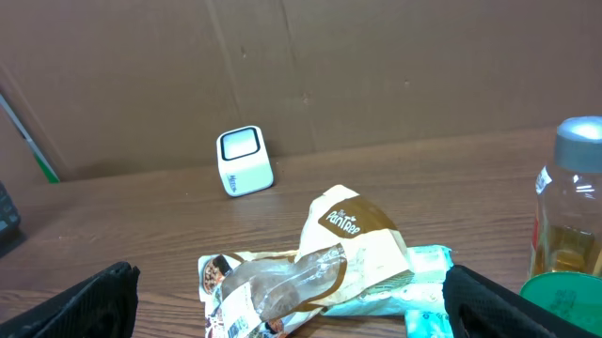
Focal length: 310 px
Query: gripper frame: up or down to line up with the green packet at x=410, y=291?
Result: down
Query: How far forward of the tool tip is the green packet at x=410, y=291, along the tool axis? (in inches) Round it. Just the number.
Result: 5
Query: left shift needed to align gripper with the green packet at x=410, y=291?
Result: No.
